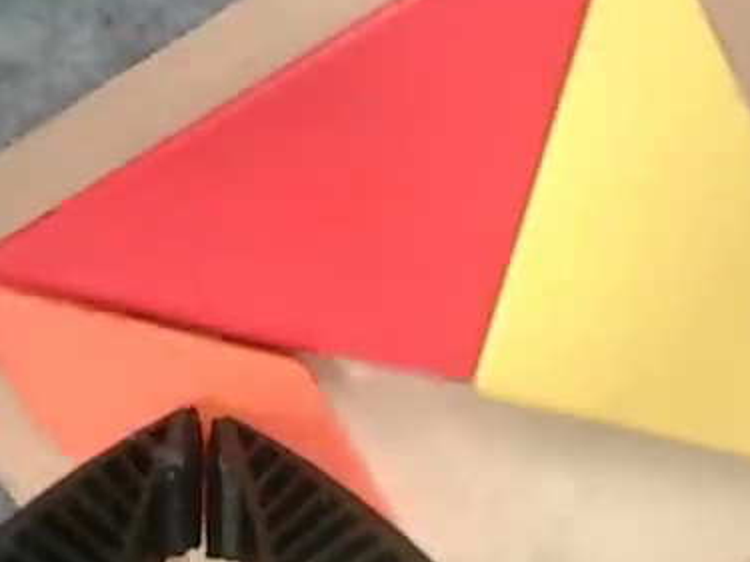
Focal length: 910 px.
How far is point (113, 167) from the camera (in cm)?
11.6
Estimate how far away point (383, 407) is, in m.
0.13
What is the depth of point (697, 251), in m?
0.12
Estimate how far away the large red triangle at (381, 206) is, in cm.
11.8
